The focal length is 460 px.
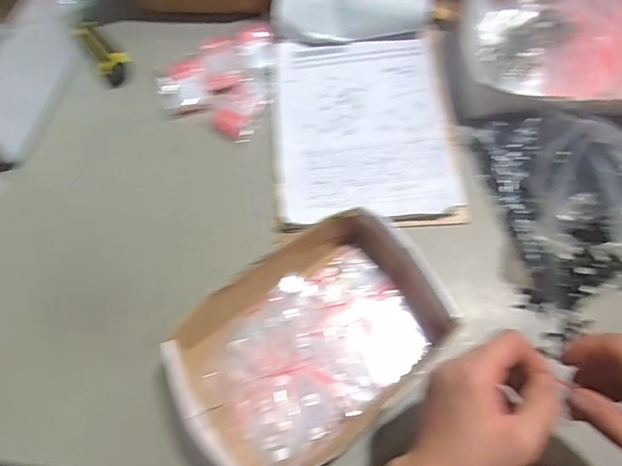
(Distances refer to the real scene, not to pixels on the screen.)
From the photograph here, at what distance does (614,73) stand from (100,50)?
0.682m

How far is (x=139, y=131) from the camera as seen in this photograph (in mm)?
618

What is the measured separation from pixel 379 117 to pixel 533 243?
0.791 ft

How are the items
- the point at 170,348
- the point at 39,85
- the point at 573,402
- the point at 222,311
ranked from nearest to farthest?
the point at 573,402
the point at 170,348
the point at 222,311
the point at 39,85

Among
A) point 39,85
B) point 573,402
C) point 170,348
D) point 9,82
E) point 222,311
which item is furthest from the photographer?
point 39,85

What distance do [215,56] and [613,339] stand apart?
0.569 meters

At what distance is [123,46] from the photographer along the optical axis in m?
0.660

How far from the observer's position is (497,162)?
0.531m

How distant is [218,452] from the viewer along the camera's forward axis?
15.39 inches

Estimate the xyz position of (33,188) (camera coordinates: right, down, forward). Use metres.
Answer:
(-0.350, -0.057, 0.586)

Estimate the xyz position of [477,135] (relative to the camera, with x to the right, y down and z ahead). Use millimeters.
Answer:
(202, -118, 546)

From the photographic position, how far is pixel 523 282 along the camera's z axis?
0.494m

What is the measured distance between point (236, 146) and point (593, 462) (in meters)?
0.509

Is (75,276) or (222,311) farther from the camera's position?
(75,276)

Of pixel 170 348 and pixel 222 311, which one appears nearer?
pixel 170 348

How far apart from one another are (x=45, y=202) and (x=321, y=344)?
39.5cm

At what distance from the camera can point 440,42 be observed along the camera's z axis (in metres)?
0.624

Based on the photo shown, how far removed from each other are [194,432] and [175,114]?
0.396 metres

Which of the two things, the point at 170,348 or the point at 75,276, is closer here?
the point at 170,348

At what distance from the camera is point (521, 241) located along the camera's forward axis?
0.506m

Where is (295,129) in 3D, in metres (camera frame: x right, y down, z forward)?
(-0.020, -0.135, 0.591)

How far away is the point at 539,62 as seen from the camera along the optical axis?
579 millimetres

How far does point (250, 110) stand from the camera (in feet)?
1.947
